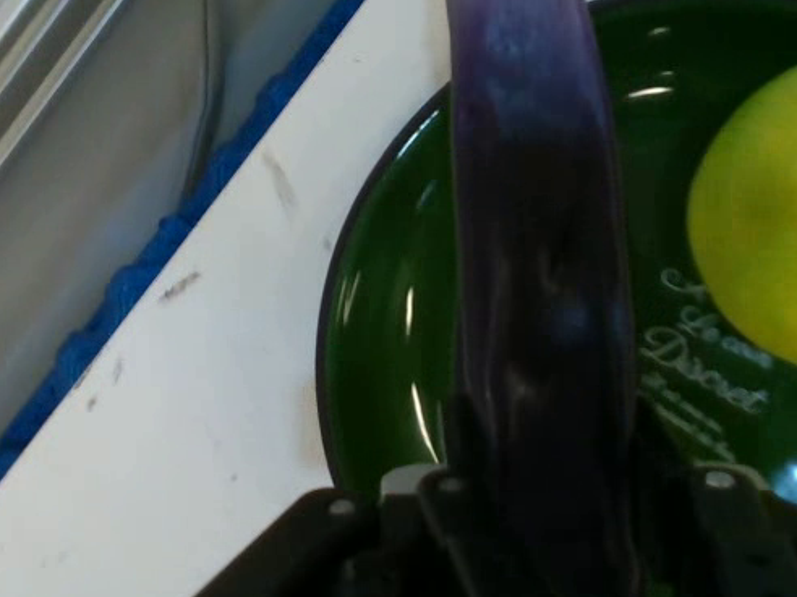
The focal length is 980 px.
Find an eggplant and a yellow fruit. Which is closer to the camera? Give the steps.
Eggplant: pixel (548, 332), depth ≈ 16.4 cm
Yellow fruit: pixel (788, 193), depth ≈ 24.6 cm
Compare the depths: 16.4 < 24.6
Closer: eggplant
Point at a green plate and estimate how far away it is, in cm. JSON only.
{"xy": [687, 49], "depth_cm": 31.0}
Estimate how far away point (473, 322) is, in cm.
17.0
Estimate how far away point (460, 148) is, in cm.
17.3
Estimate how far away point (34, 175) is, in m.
0.551
